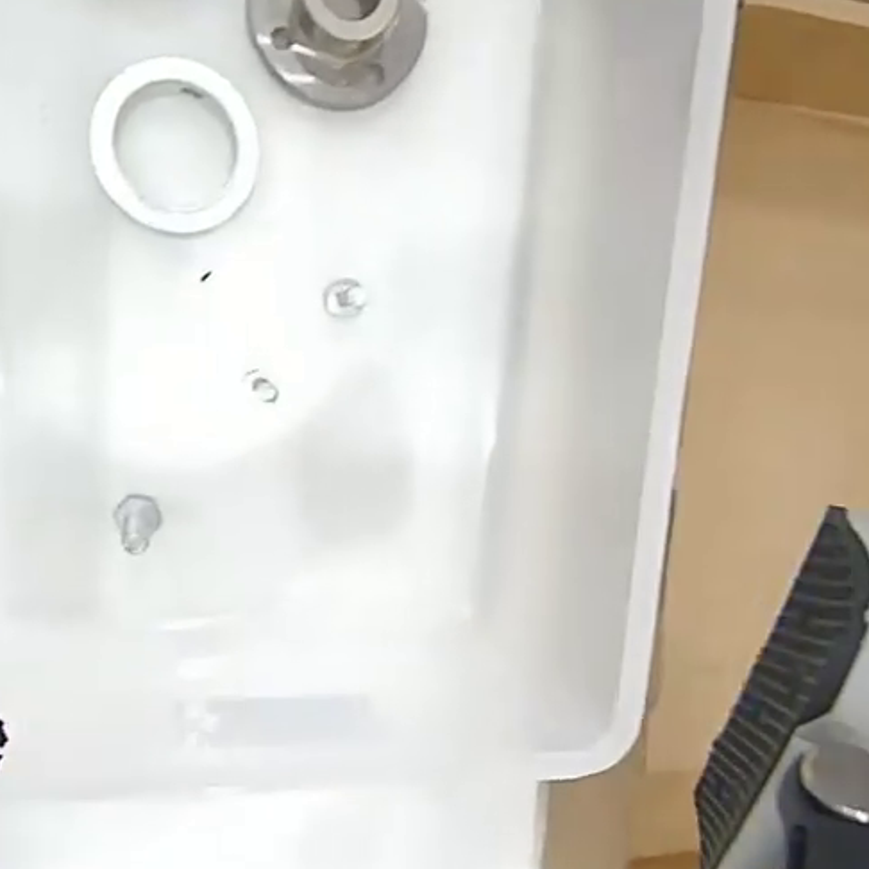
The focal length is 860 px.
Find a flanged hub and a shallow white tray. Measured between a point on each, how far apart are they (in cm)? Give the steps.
Flanged hub: at (338, 11), depth ≈ 24.9 cm
Shallow white tray: at (601, 168), depth ≈ 26.4 cm
Offset in the image plane ≈ 9.0 cm
Depth offset = 26.4 − 24.9 = 1.5 cm
Total distance = √(offset in the image plane² + depth offset²) = √(9.0² + 1.5²) = 9.1 cm
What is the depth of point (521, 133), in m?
0.284
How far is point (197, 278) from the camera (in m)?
0.273
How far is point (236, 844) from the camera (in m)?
0.328
